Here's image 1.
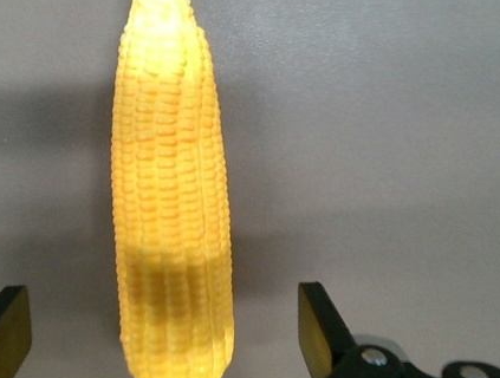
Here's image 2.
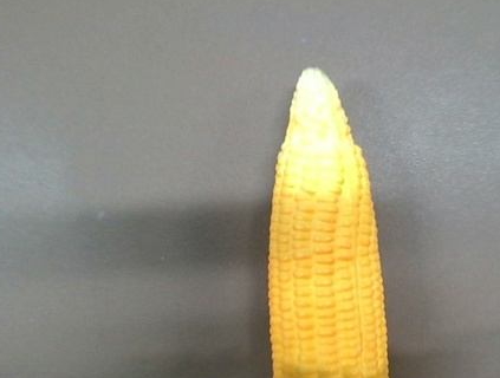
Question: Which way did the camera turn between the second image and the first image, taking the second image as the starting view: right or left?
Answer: right

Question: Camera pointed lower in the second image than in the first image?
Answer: no

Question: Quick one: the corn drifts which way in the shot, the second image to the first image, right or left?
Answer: left

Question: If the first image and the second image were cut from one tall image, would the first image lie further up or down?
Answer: down

